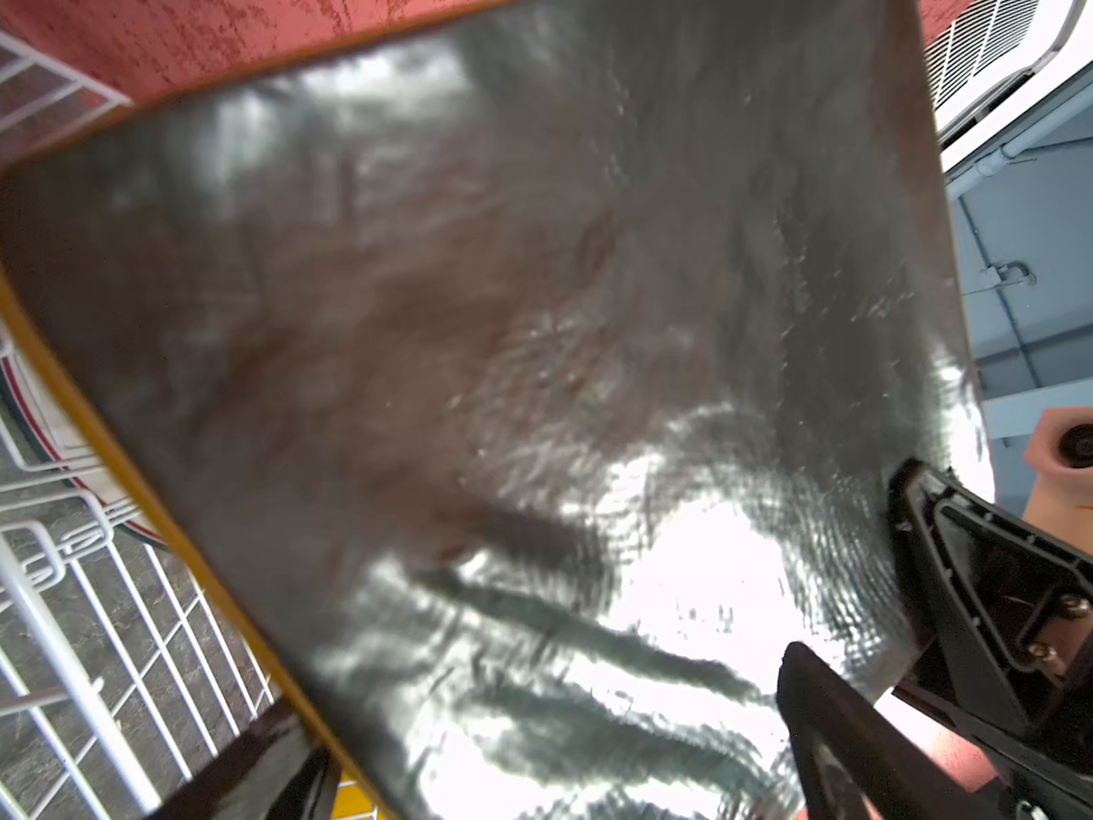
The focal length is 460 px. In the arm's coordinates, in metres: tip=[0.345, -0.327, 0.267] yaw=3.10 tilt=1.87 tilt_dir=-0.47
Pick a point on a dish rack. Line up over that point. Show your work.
Dish rack: pixel (54, 639)
Spot straight below the gripper: (560, 675)
Error right in the picture ≈ -0.065 m
Error up in the picture ≈ 0.043 m
Picture right, in the arm's axes = (cos(yaw), sin(yaw)) = (cos(3.10), sin(3.10)) = (-0.999, 0.042)
Picture up, in the arm's axes = (-sin(yaw), cos(yaw)) = (-0.042, -0.999)
Move = error right × picture right + error up × picture up = -0.065 × (-0.999, 0.042) + 0.043 × (-0.042, -0.999) = (0.063, -0.046) m
Target = tip + move = (0.345, -0.327) + (0.063, -0.046) = (0.408, -0.373) m
Length of the move = √(0.063² + (-0.046)²) = 0.078 m
Lined up to begin with (within 0.02 m)? 0.078 ≥ 0.02, so no
